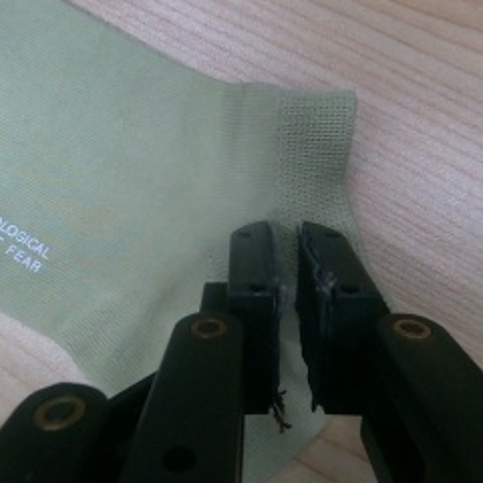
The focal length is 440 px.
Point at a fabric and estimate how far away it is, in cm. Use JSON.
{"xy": [39, 157], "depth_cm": 11.6}
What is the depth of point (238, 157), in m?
0.115
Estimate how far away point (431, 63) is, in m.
0.116
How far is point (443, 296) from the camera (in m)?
0.114
